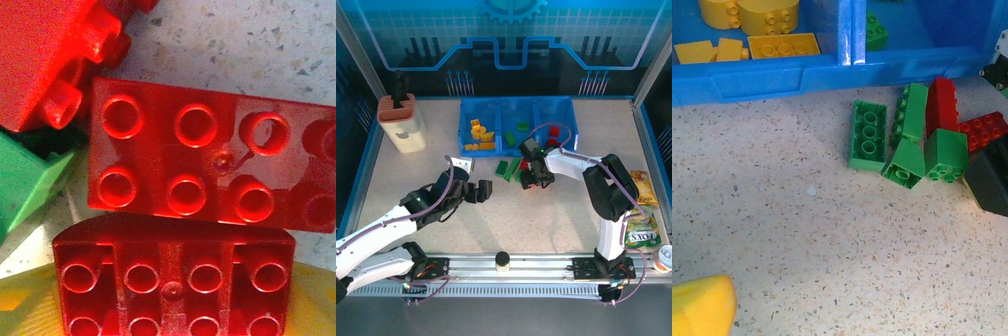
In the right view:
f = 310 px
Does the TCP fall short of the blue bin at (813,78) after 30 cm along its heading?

no

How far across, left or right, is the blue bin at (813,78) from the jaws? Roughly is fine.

left 5 cm

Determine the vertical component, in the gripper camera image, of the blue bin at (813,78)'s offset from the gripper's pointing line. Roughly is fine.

up 3 cm

